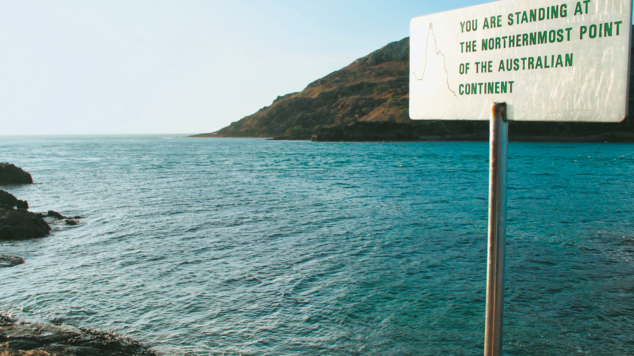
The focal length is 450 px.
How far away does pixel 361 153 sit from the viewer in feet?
226

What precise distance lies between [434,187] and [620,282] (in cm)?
1790

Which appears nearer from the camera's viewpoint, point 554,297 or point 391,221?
point 554,297

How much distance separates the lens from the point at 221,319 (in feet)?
23.5

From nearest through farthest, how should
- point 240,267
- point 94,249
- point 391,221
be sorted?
point 240,267
point 94,249
point 391,221

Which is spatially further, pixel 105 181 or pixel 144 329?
pixel 105 181

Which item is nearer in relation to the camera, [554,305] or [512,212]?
[554,305]

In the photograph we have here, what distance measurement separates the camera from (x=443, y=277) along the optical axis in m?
9.42

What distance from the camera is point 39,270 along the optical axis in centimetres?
993

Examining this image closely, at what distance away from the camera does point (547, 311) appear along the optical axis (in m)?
7.49

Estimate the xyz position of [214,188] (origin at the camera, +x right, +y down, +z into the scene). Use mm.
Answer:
(-6214, 641, 26891)

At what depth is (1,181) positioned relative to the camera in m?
29.5

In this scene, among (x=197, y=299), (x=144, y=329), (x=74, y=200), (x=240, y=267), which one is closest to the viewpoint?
(x=144, y=329)

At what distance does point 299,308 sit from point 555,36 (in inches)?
257

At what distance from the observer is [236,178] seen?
33.7 m

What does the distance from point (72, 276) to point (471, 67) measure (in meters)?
9.76

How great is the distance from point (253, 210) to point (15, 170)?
853 inches

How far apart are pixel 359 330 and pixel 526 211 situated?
13.7 metres

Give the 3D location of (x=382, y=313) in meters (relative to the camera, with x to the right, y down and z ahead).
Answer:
(1.11, 2.32, 7.54)

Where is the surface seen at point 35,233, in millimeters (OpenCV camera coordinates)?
(-8670, 1717, 13581)

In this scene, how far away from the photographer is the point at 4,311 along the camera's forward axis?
7371 mm

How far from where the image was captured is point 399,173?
118 ft

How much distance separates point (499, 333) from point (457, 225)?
13.6 meters
